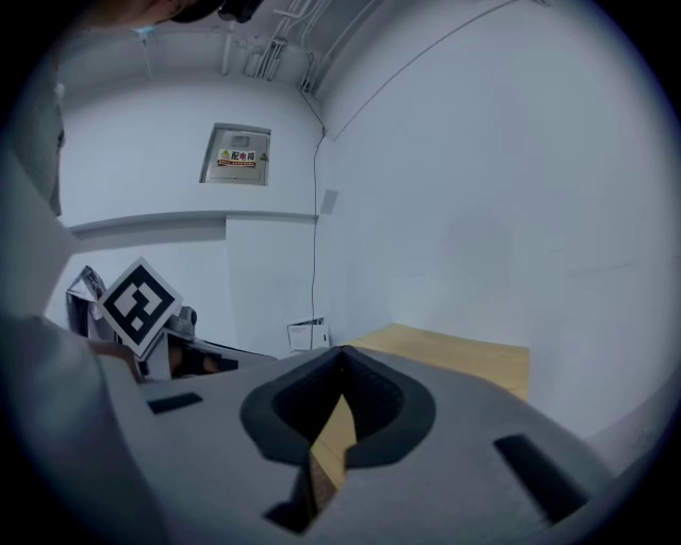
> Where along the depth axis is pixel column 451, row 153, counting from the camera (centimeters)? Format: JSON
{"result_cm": 46.5}
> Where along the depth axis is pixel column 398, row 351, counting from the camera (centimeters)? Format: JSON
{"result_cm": 49.7}
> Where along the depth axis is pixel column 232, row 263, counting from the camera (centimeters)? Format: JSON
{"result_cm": 90.3}
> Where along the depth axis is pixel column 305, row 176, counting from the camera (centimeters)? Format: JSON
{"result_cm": 112.4}
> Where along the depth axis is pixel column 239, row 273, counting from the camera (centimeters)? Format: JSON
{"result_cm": 92.5}
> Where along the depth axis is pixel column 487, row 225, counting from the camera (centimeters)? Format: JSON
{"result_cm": 41.2}
